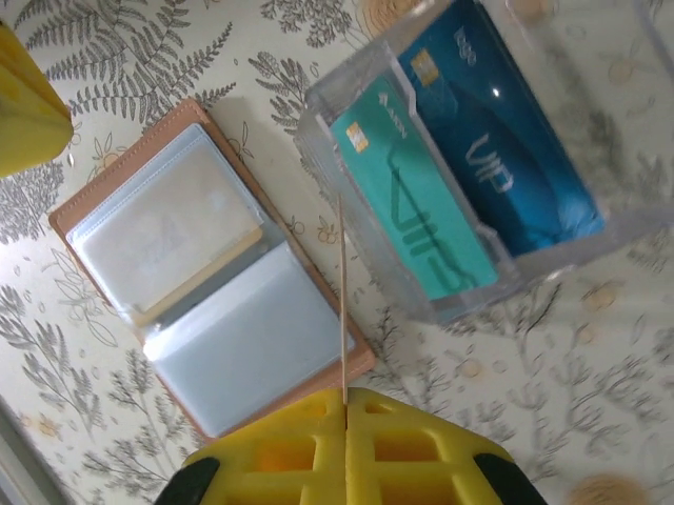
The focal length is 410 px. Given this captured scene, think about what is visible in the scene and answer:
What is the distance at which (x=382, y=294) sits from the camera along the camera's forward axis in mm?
202

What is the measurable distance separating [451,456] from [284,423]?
0.095 ft

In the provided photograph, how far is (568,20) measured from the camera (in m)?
0.177

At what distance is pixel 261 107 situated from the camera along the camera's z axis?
20.1 cm

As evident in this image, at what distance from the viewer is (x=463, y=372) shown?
0.201 m

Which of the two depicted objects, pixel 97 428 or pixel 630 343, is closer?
pixel 630 343

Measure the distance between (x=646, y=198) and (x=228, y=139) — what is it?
7.73 inches

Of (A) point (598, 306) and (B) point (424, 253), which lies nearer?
(B) point (424, 253)

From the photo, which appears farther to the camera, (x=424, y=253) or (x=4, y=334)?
(x=4, y=334)

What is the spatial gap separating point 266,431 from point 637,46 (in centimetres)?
21.2

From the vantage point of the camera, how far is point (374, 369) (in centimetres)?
20.8

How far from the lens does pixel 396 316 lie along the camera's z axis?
0.203 m

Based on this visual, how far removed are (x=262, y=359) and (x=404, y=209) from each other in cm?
10.2

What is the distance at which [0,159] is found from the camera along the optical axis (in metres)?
0.124

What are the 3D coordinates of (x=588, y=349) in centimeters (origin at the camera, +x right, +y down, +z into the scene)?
(11.7, 4.6, 19.2)

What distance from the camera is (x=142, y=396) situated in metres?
0.228

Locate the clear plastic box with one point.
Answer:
[548, 227]

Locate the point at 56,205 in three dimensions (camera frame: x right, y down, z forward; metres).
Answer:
(-0.155, -0.025, 0.222)
